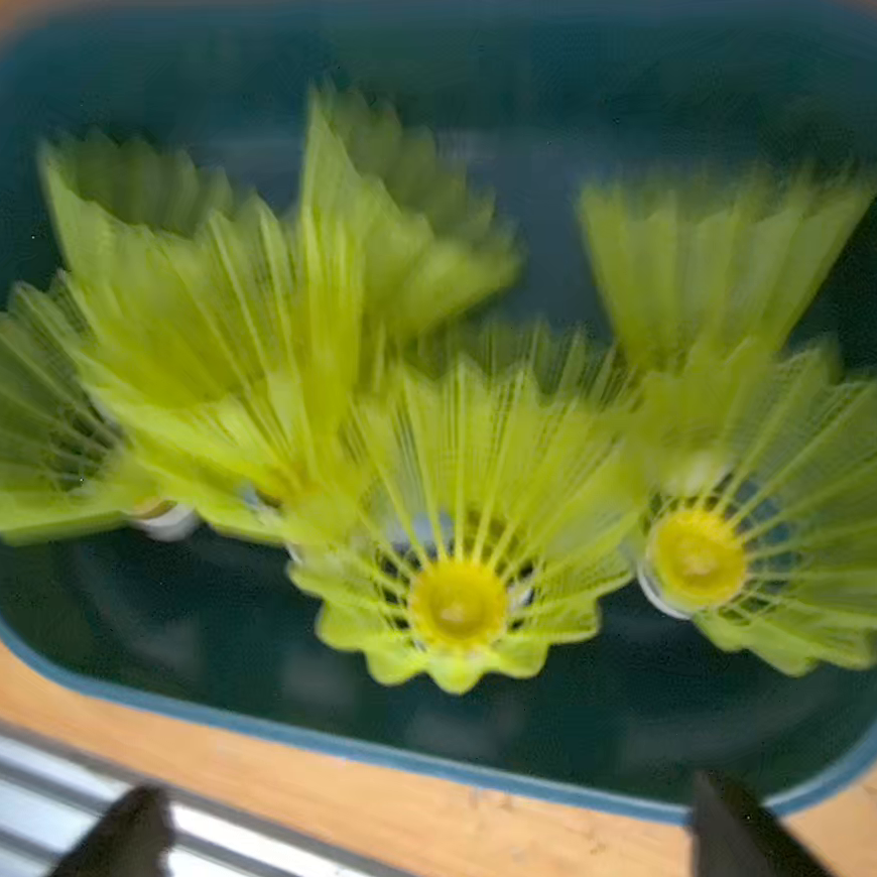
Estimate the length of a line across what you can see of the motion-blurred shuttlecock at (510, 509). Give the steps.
Real size ≈ 7.5 cm
Edge pixels: (292, 564), (631, 480)
Apparent size = √((631 - 292)² + (564 - 480)²) = 349 px
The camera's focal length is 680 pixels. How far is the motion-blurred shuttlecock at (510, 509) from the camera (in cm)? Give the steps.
Depth = focal length × real size / apparent size = 680 × 7.5 / 349 = 14.6 cm
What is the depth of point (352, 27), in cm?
14.9
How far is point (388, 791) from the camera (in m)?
0.24
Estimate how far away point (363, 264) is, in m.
0.16
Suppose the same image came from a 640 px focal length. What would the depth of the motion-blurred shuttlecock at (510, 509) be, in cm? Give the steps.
Depth = focal length × real size / apparent size = 640 × 7.5 / 349 = 13.8 cm
